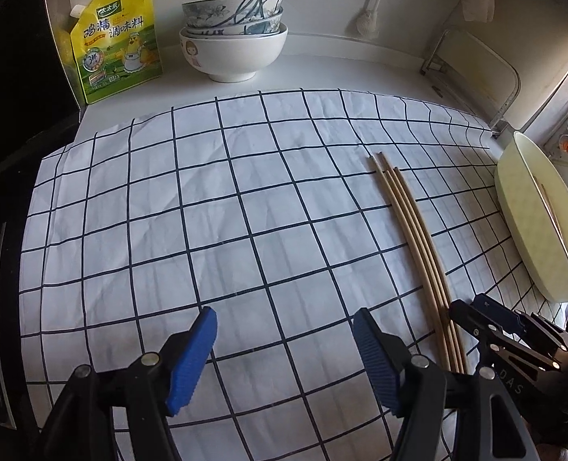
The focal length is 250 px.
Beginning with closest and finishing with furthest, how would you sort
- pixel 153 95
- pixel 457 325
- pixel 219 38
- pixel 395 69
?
pixel 457 325, pixel 219 38, pixel 153 95, pixel 395 69

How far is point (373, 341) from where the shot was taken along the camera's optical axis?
0.087m

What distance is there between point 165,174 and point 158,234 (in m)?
0.059

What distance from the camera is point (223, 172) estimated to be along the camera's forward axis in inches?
8.13

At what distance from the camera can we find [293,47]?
0.343 metres

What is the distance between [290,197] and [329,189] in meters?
0.036

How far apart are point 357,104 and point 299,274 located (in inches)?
8.62

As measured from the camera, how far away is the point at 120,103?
9.99 inches

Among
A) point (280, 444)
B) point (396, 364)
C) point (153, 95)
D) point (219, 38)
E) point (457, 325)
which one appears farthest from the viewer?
point (153, 95)

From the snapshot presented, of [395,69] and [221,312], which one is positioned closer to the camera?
[221,312]

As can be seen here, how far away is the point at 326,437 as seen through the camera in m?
0.120

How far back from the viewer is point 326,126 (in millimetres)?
250

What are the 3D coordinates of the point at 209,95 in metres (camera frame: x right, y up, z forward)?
(-0.092, 0.170, 0.269)

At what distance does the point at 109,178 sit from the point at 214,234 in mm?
125

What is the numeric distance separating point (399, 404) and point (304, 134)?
0.237 metres

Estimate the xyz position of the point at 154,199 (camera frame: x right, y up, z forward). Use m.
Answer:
(-0.107, 0.028, 0.186)

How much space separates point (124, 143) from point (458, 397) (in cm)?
30.3

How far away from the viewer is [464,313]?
14.7 centimetres

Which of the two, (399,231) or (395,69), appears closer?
(399,231)

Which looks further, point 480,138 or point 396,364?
point 480,138

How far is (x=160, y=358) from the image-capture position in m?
0.070

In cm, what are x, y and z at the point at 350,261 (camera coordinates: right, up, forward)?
(5.0, -2.3, 18.3)

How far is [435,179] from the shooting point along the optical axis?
0.248m
